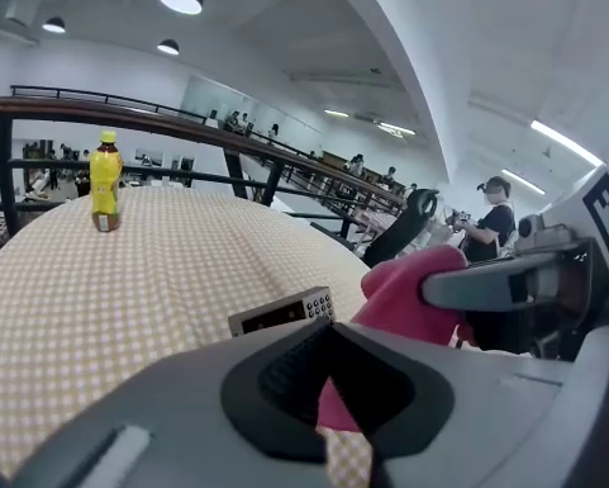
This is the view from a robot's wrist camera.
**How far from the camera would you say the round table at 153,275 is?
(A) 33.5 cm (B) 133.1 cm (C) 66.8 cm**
A

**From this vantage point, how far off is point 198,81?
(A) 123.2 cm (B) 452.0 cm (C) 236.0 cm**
B

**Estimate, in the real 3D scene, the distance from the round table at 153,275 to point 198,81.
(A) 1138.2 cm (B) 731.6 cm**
B

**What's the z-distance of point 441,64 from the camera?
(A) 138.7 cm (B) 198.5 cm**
A

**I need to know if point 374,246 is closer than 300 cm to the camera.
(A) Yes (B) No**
A

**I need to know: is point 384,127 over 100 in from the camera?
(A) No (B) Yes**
B

